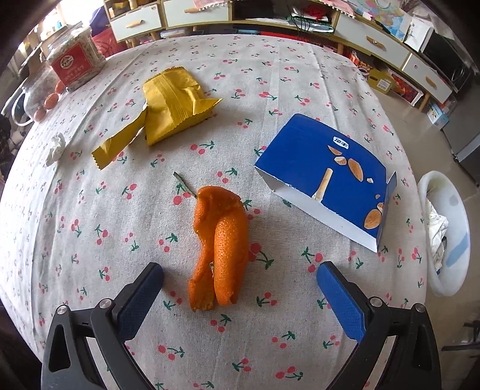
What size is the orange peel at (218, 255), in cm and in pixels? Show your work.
Real size ≈ 5.9 cm
Edge pixels: (215, 297), (224, 188)
Size in pixels = √((224 − 215)² + (297 − 188)²) = 109 px
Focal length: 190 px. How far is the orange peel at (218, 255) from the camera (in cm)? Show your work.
Depth = focal length × real size / size in pixels = 190 × 5.9 / 109 = 10.3 cm
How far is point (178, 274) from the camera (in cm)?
10.7
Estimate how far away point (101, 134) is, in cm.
14.8
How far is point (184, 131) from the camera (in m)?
0.142
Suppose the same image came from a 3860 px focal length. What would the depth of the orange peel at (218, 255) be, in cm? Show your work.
Depth = focal length × real size / size in pixels = 3860 × 5.9 / 109 = 208.9 cm
